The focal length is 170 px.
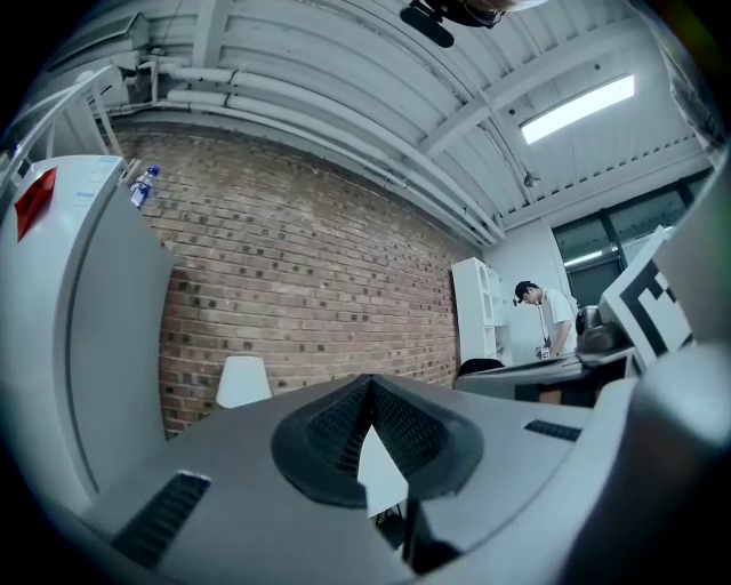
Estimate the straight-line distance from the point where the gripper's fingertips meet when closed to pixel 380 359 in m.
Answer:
1.025

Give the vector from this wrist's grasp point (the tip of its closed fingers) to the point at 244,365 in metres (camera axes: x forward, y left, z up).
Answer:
(0.413, 0.457, -0.224)

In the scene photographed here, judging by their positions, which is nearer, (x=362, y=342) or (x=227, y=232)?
(x=227, y=232)

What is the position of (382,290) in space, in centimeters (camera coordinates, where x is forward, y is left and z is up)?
(118.0, -9.7, -0.9)

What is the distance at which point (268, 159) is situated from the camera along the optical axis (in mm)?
898

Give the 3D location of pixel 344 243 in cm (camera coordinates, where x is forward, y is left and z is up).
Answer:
(109.2, 15.3, 29.6)

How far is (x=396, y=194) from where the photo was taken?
1550 millimetres

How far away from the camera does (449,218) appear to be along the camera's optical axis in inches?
77.28

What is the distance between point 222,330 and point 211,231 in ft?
1.627

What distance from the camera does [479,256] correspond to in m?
2.429

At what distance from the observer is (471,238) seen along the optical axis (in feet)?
7.684

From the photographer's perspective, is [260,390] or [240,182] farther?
[240,182]

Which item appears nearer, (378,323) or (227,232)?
(227,232)

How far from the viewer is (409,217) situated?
5.132ft

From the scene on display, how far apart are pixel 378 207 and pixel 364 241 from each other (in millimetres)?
401

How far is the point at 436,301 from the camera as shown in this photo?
150.7 centimetres

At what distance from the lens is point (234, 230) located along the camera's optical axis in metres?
0.734

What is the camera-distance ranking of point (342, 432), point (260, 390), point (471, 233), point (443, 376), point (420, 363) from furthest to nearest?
point (471, 233)
point (443, 376)
point (420, 363)
point (260, 390)
point (342, 432)

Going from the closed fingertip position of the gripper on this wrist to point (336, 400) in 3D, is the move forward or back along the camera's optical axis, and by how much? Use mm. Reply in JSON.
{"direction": "back", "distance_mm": 38}

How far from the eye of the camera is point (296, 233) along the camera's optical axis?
3.031 ft

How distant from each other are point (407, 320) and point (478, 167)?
1846mm

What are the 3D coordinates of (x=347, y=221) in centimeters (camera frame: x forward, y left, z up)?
(114.8, 14.0, 47.6)

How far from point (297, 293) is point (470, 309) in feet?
4.739

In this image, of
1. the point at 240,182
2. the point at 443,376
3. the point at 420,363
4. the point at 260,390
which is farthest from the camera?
the point at 443,376

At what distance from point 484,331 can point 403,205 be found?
1.394m

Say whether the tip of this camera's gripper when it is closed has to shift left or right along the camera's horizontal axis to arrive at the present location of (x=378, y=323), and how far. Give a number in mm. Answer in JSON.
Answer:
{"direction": "right", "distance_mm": 61}

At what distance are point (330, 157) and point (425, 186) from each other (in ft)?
2.852
